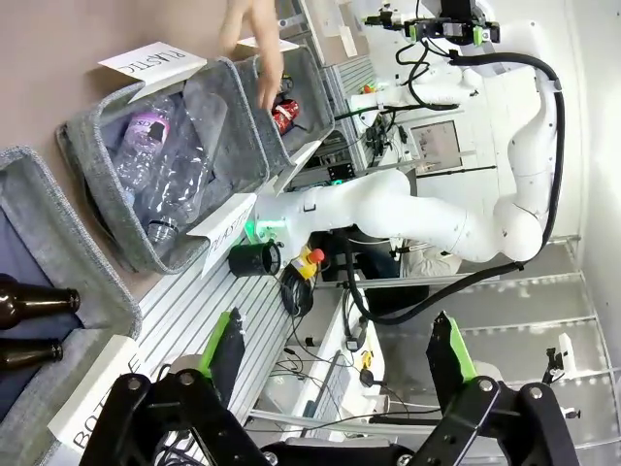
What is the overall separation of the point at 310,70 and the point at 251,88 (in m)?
0.277

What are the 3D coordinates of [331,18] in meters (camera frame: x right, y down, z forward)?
(0.118, -1.232, 1.712)

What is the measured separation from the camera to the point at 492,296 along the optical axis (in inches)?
125.66

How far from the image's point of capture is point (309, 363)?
3.123 ft

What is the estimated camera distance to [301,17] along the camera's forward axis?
151.2 cm

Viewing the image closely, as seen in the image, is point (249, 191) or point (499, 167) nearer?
point (249, 191)

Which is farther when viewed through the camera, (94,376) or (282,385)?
(282,385)

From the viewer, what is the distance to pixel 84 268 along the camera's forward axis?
31.2 cm

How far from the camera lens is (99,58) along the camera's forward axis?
15.11 inches

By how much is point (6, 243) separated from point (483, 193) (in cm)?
405.1

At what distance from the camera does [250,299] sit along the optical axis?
89.1 centimetres

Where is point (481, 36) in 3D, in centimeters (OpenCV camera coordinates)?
(26.6, -31.3, 43.8)

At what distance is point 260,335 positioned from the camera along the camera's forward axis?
909 millimetres

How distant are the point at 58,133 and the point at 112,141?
3.29 inches

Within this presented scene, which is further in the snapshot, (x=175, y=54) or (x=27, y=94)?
(x=175, y=54)

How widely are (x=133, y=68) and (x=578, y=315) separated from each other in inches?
144.85

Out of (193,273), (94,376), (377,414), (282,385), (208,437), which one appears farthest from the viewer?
(377,414)

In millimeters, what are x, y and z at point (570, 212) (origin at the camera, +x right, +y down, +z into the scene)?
(2959, -298, 3237)

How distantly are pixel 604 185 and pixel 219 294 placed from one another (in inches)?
139.63

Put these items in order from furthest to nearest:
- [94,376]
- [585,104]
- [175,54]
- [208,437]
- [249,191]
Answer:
[585,104], [249,191], [175,54], [94,376], [208,437]

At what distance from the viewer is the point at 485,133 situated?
3.264 metres

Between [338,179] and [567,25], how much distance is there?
2.966 meters

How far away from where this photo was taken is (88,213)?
0.379 metres
